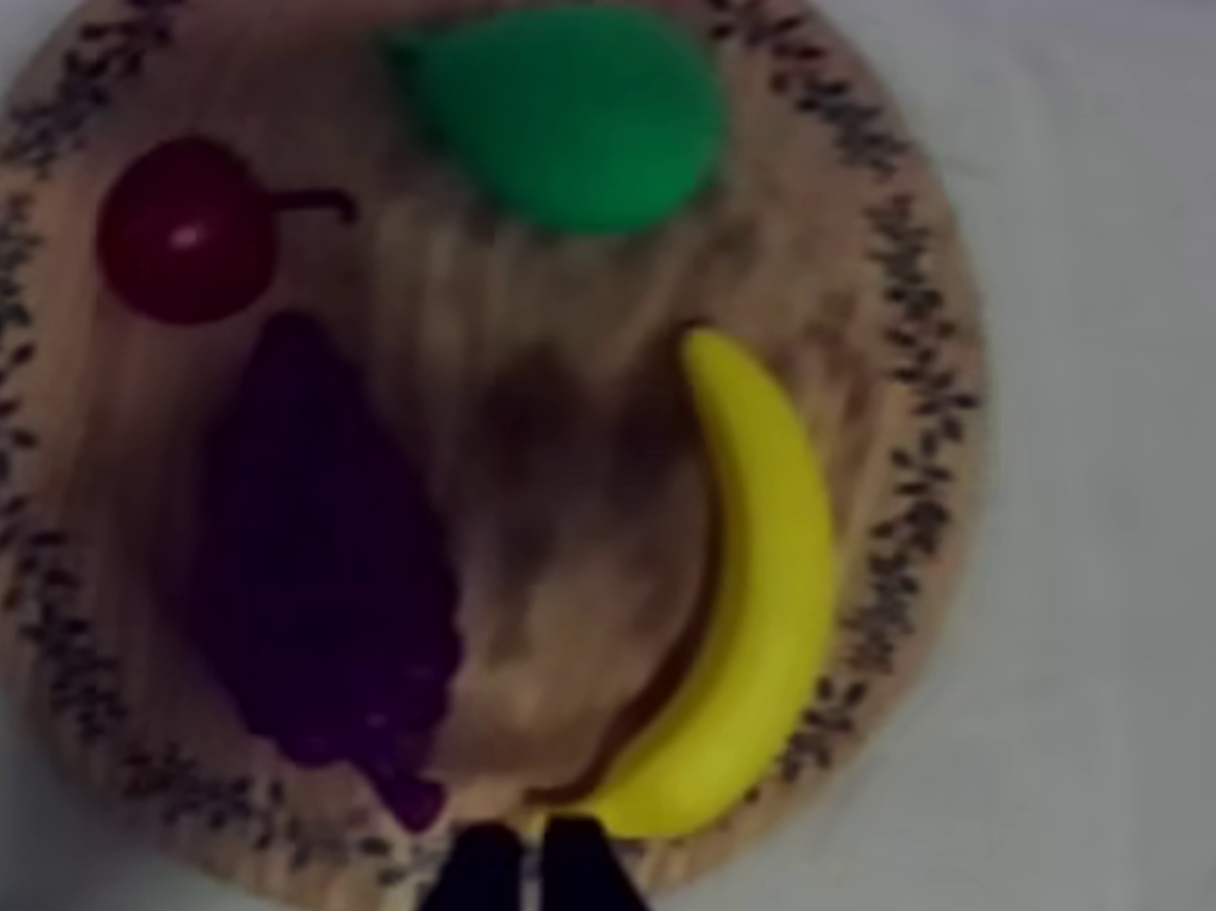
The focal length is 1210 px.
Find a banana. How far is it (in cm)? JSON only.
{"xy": [751, 592], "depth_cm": 31.4}
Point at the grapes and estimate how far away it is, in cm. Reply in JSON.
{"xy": [315, 576], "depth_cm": 27.4}
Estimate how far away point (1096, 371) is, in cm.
36.6
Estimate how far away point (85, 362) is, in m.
0.295
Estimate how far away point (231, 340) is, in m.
0.306
